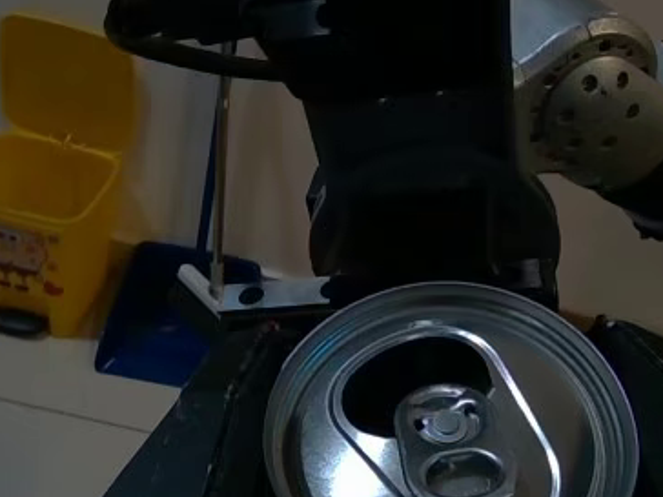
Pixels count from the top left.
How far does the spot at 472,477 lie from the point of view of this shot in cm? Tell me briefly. Approximately 7.4cm.
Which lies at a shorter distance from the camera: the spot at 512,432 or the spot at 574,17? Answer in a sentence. The closer one is the spot at 512,432.
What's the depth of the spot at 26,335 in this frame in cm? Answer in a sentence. The depth is 104.3cm.
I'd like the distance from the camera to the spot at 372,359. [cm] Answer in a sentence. It's roughly 8.7cm from the lens.
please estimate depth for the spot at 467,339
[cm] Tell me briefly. 8.8cm.
